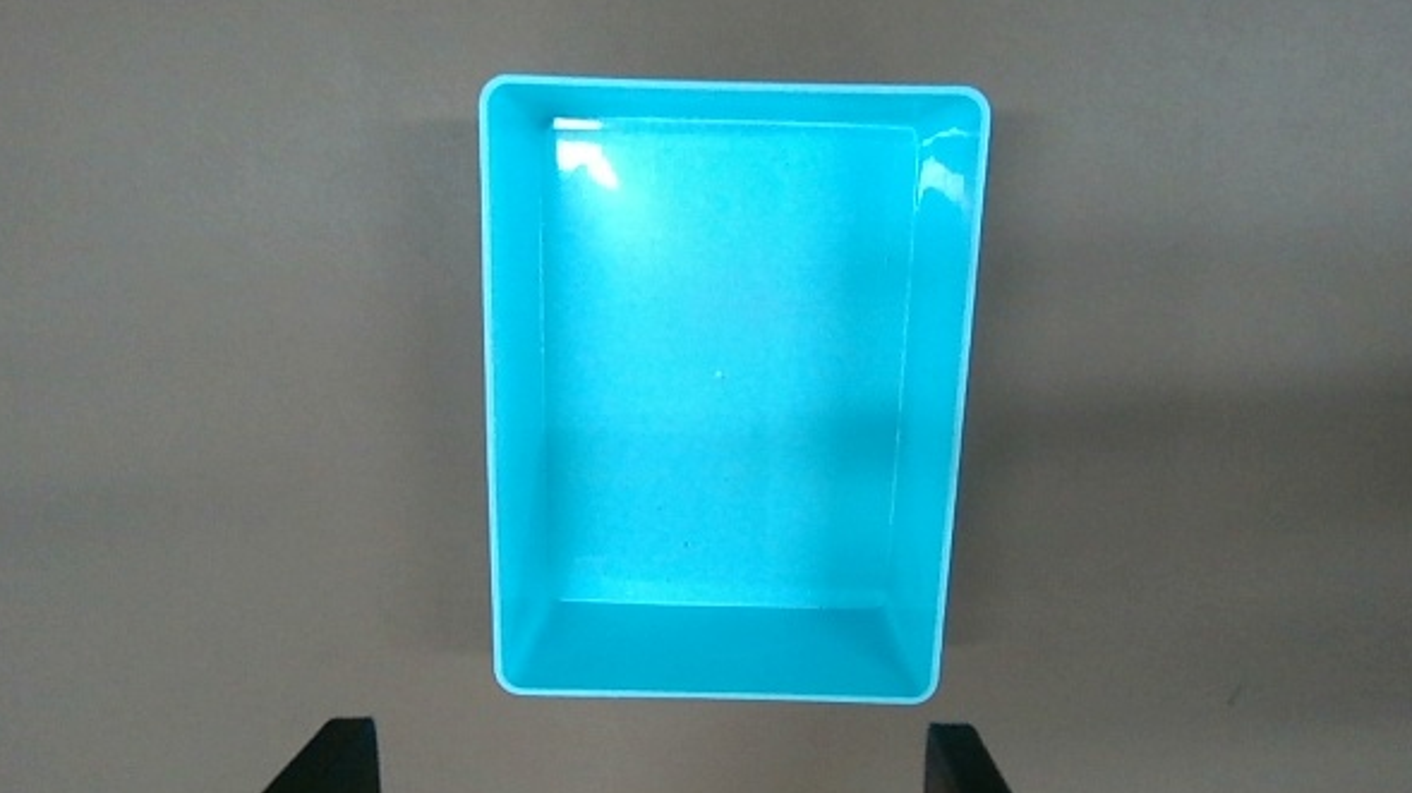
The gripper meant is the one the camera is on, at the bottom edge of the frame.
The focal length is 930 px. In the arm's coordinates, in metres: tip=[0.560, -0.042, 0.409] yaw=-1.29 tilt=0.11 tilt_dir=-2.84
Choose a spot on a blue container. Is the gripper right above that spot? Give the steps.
Blue container: pixel (727, 389)
Where the gripper would land: (691, 393)
Error right in the picture ≈ 0.022 m
Error up in the picture ≈ 0.003 m
Picture right, in the arm's axes = (cos(yaw), sin(yaw)) = (cos(-1.29), sin(-1.29)) = (0.277, -0.961)
Picture up, in the arm's axes = (-sin(yaw), cos(yaw)) = (0.961, 0.277)
Move = error right × picture right + error up × picture up = 0.022 × (0.277, -0.961) + 0.003 × (0.961, 0.277) = (0.009, -0.020) m
Goal = tip + move = (0.560, -0.042) + (0.009, -0.020) = (0.569, -0.062) m
Length of the move = √(0.009² + (-0.020)²) = 0.022 m
Lined up (within 0.02 m)? 0.022 ≥ 0.02, so no
